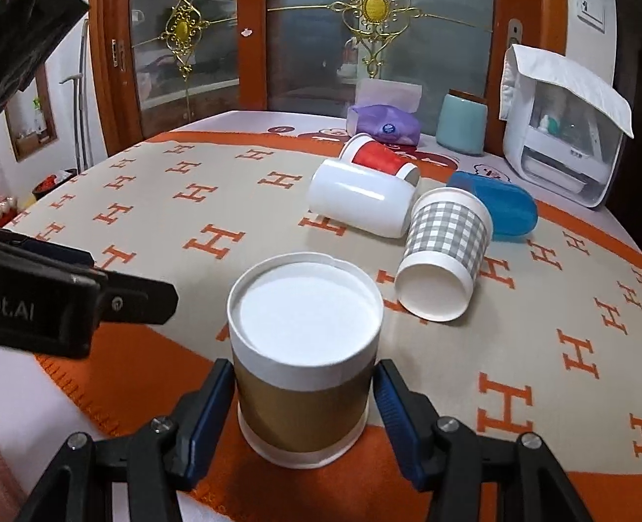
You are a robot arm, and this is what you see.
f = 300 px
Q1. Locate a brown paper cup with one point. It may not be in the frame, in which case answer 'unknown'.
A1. (303, 371)

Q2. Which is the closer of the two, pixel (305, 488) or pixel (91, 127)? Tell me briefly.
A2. Should be pixel (305, 488).

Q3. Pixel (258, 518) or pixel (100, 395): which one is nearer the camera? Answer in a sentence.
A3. The closer one is pixel (258, 518).

